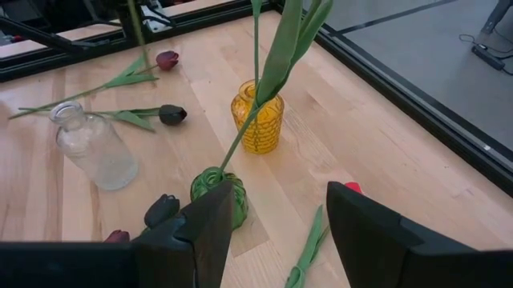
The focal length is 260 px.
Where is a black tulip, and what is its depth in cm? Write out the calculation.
Position in the image: (171, 113)
Edge pixels: (159, 115), (186, 115)
Size in the image = 186 - 159 = 27 px
Physical size ≈ 4.5 cm
Depth = focal length * physical size / size in the image = 260 * 4.5 / 27 = 43.3 cm
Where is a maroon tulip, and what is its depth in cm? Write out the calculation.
Position in the image: (168, 57)
Edge pixels: (159, 67), (174, 52)
Size in the image = sqrt((174 - 159)^2 + (67 - 52)^2) = 21 px
Physical size ≈ 4.3 cm
Depth = focal length * physical size / size in the image = 260 * 4.3 / 21 = 53.2 cm
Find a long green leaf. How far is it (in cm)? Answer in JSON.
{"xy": [125, 116], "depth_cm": 45.2}
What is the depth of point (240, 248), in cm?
30.2
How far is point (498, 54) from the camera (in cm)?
185.6
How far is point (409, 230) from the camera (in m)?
0.06
